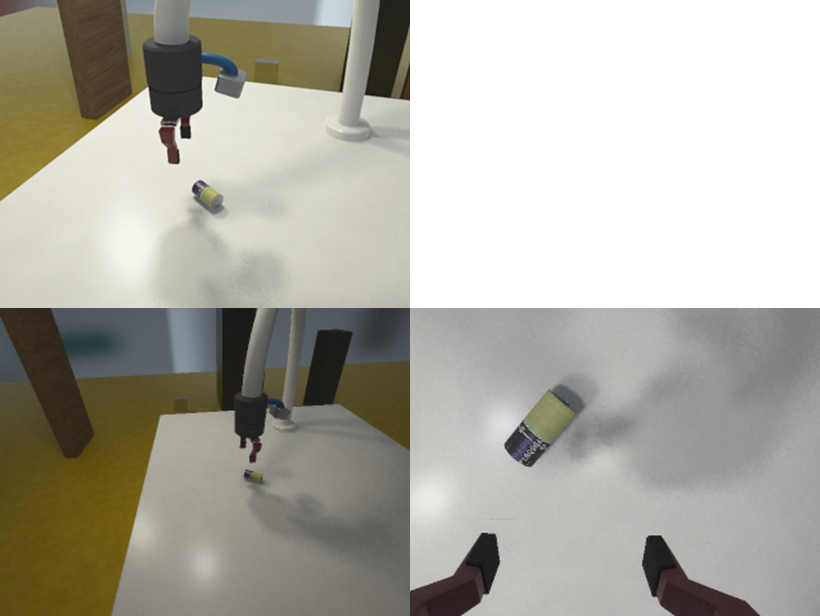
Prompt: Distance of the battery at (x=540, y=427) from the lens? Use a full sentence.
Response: The battery at (x=540, y=427) is at a depth of 17.1 centimeters.

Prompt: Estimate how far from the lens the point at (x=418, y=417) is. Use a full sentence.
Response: Relative to the camera, the point at (x=418, y=417) sits at a depth of 17.9 centimeters.

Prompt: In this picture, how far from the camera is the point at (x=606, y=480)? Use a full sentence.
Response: The depth of the point at (x=606, y=480) is 21.5 centimeters.

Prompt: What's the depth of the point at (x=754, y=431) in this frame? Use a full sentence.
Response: The point at (x=754, y=431) sits 22.1 centimeters from the camera.

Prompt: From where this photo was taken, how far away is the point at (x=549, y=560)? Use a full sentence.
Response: The z-distance from the camera to the point at (x=549, y=560) is 23.1 centimeters.

